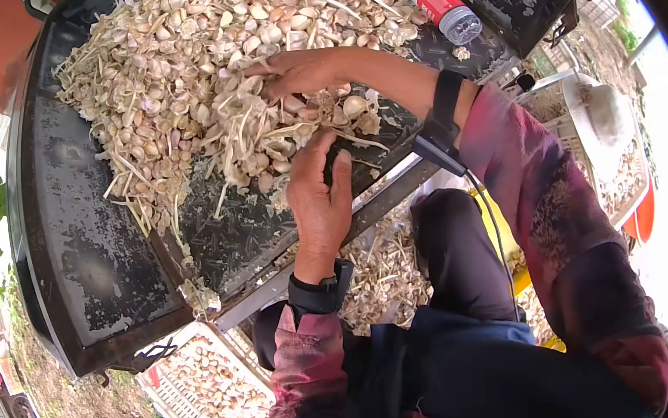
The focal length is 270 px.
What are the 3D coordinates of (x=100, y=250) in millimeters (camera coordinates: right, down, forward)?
(-293, 47, 234)

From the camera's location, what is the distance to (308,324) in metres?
0.273

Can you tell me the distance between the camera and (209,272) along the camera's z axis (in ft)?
1.157

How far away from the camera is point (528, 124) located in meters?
0.175

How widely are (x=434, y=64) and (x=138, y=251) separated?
0.509 meters

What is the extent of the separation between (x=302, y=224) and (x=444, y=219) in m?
0.215

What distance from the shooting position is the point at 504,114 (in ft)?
0.590

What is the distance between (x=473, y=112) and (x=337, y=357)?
12.29 inches

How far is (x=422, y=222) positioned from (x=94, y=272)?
470 millimetres

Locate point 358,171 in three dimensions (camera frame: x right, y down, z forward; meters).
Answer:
(0.031, -0.047, 0.328)

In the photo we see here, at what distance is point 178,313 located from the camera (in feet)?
0.993

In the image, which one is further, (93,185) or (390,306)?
(390,306)

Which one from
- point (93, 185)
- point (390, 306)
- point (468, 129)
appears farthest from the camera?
point (390, 306)

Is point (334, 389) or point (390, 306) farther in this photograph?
point (390, 306)

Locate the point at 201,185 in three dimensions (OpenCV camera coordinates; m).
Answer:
(-0.202, -0.039, 0.369)

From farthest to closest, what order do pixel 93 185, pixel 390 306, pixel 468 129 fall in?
pixel 390 306 → pixel 93 185 → pixel 468 129

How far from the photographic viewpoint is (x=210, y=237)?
0.354m

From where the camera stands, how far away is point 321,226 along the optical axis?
0.272m

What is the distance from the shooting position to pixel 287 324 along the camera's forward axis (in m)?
0.287

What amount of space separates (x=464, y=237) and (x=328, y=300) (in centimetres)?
21.8

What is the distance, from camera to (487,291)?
353 millimetres

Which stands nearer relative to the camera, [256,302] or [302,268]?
[302,268]

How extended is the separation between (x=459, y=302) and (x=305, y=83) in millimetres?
382
